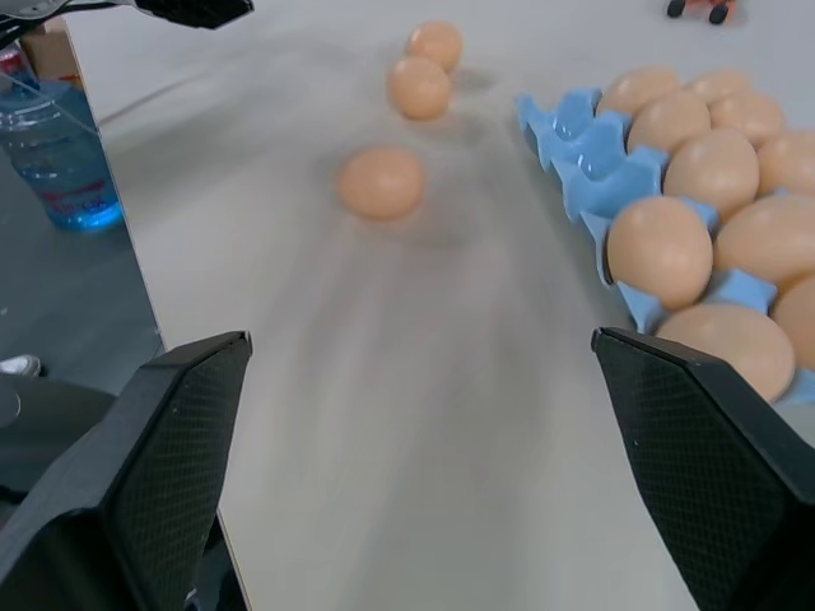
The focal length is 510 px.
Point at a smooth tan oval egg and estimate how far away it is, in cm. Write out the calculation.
Pixel: (380, 183)
Opposite edges: (338, 183), (423, 183)
Span in the image = 423 - 338 = 85 px
Physical span: about 4.8 cm
Depth = focal length * physical span / span in the image = 510 * 4.8 / 85 = 28.8 cm
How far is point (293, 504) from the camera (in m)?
0.180
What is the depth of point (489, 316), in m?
0.236
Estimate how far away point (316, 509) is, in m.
0.178
